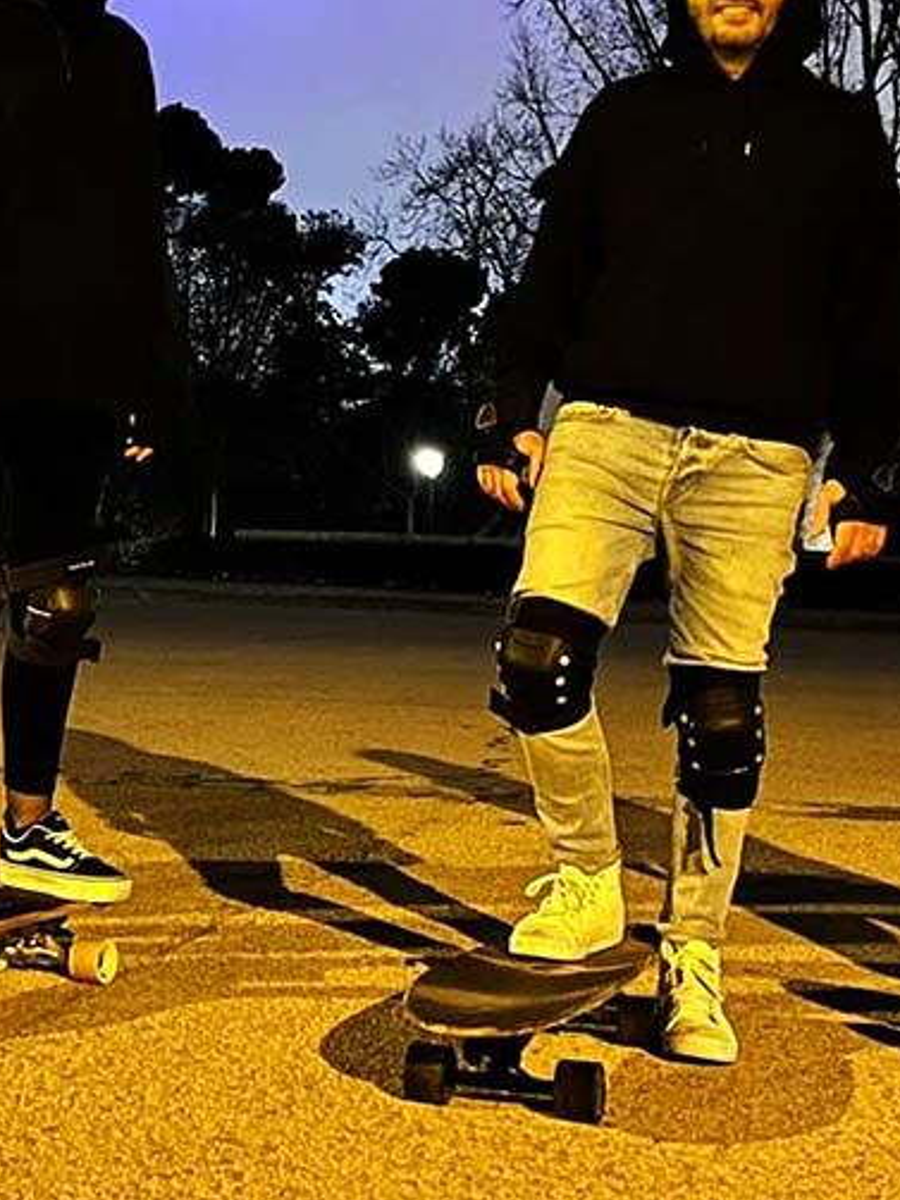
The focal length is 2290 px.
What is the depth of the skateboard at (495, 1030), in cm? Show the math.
Edge pixels: (407, 991), (626, 991)
True size ≈ 32.7 cm
Size in pixels = 626 - 407 = 219 px
Distance = focal length · true size / size in pixels = 2290 · 32.7 / 219 = 341.9 cm
